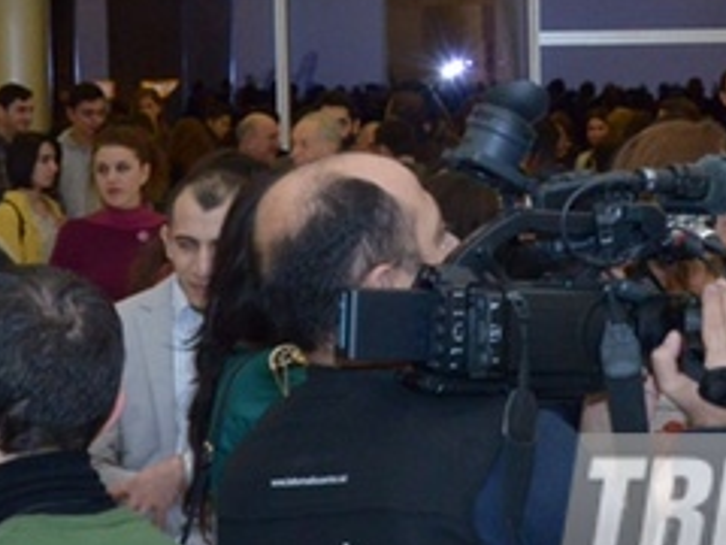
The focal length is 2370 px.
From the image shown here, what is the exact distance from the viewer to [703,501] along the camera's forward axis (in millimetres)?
2762

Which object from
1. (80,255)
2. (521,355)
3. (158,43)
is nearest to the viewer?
(521,355)

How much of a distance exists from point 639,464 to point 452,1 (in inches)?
630

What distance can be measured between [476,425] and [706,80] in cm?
1610

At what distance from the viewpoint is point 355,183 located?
8.85ft

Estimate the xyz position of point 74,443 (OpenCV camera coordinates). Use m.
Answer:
(-0.31, 0.18, 2.58)

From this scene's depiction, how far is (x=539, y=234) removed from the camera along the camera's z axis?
100 inches

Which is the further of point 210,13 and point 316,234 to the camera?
point 210,13

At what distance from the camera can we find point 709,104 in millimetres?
17691

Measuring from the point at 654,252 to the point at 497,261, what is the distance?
17cm

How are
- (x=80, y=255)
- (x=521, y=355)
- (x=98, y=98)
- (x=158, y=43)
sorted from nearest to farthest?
(x=521, y=355)
(x=80, y=255)
(x=98, y=98)
(x=158, y=43)

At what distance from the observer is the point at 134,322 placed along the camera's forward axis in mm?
4597

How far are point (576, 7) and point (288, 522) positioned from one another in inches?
624

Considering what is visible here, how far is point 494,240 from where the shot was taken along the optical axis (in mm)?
2522

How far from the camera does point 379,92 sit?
738 inches

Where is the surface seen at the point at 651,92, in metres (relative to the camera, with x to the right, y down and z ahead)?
(2.22, -1.38, 18.07)

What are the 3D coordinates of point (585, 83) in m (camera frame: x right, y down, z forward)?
(1.71, -1.46, 18.13)

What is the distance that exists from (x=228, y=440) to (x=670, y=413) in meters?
0.72

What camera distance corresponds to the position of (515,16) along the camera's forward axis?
1822cm

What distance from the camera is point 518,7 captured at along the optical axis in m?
18.2

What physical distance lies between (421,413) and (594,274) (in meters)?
0.24

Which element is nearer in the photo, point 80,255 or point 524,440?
point 524,440
